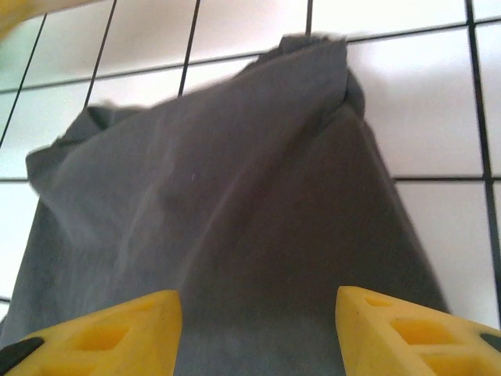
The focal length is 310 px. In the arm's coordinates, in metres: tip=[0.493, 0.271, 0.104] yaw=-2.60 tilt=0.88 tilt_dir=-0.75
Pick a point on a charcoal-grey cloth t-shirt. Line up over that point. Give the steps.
Charcoal-grey cloth t-shirt: pixel (240, 195)
Going straight down, the gripper lands at: (297, 307)
Gap right in the picture ~ -0.025 m
Gap up in the picture ~ 0.056 m
Picture right, in the arm's axes = (cos(yaw), sin(yaw)) = (cos(-2.60), sin(-2.60)) = (-0.857, -0.516)
Picture up, in the arm's axes = (-sin(yaw), cos(yaw)) = (0.516, -0.857)
Move = gap right * picture right + gap up * picture up = -0.025 * (-0.857, -0.516) + 0.056 * (0.516, -0.857) = (0.050, -0.035) m
Goal = tip + move = (0.493, 0.271) + (0.050, -0.035) = (0.543, 0.236) m
Distance to move = sqrt(0.050**2 + (-0.035)**2) = 0.061 m
Lined up to begin with (within 0.02 m)? 0.061 >= 0.02, so no
